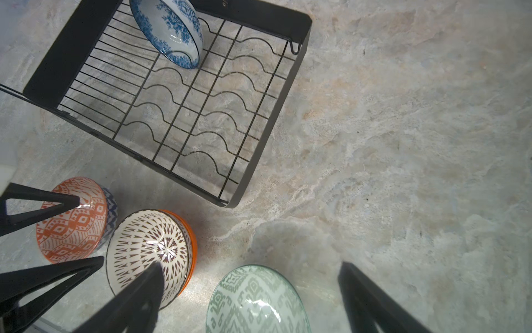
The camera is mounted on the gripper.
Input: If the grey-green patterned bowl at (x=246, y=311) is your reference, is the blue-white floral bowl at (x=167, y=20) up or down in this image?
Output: up
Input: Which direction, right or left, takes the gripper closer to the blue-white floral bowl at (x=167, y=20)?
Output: left
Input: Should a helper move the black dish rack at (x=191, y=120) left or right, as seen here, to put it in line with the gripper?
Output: right
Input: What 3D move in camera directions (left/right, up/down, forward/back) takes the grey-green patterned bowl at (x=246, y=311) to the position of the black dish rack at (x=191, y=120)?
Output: left 10 centimeters / up 25 centimeters / forward 9 centimeters
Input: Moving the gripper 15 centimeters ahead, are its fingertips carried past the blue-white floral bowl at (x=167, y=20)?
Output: no
